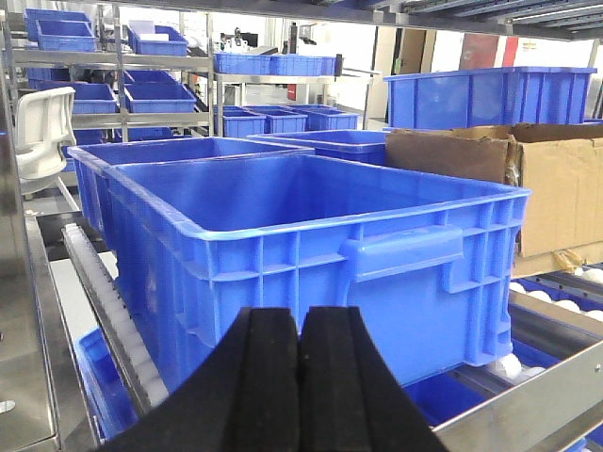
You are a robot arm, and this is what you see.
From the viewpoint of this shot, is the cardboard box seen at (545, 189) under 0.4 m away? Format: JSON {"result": false}
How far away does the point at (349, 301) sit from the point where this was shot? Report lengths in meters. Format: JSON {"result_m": 0.335}
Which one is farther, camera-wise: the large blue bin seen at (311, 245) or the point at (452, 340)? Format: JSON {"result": "point at (452, 340)"}
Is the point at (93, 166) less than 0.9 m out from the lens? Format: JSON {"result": true}
